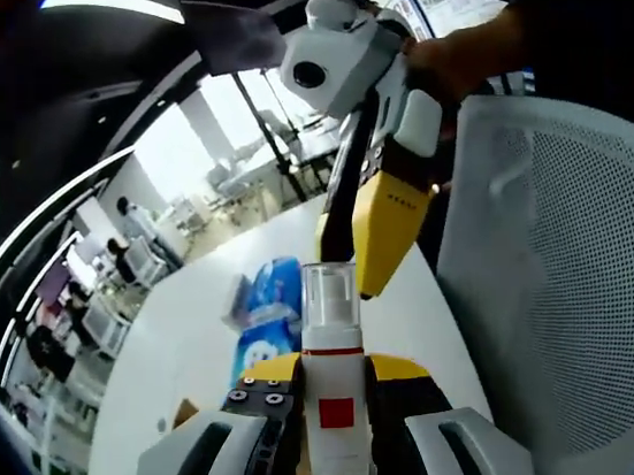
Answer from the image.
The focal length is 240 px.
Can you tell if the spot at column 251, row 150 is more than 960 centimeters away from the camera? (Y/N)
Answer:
N
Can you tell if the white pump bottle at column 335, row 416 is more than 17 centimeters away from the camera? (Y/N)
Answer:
N
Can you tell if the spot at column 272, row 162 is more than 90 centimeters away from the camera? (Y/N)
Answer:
Y
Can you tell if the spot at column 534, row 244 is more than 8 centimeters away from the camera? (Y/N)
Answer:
Y
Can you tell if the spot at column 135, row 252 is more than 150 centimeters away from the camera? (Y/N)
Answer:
Y
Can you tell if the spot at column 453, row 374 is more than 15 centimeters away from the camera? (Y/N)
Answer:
Y
